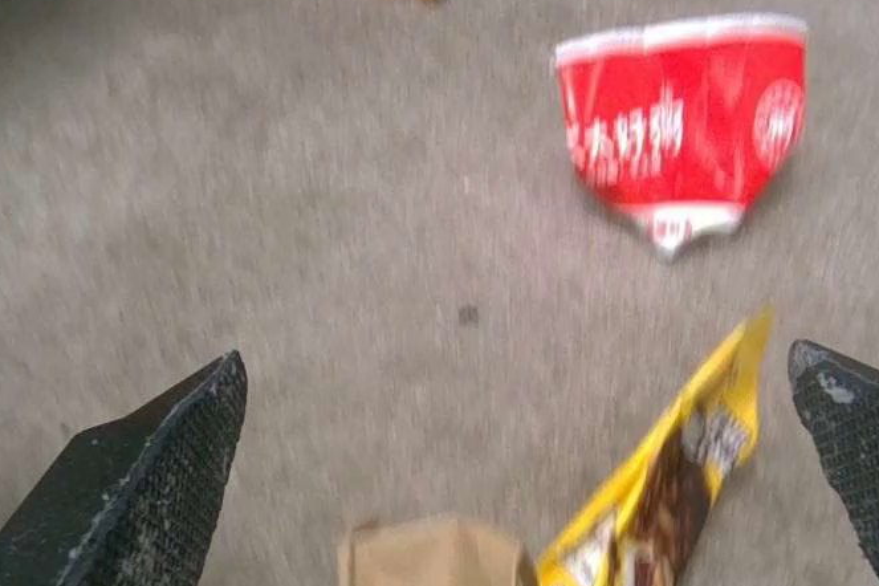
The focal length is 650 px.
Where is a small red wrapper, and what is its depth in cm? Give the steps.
Location: (684, 108)
Edges: (571, 152), (803, 119)
Span in the image = √((803 - 571)² + (152 - 119)²) = 234 px
Real span ≈ 14.6 cm
Depth = focal length · real span / span in the image = 650 · 14.6 / 234 = 40.6 cm
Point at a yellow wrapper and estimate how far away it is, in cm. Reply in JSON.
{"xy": [610, 572], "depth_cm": 26.2}
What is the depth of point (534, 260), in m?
0.406
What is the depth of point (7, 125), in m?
0.502
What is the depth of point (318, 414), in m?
0.347
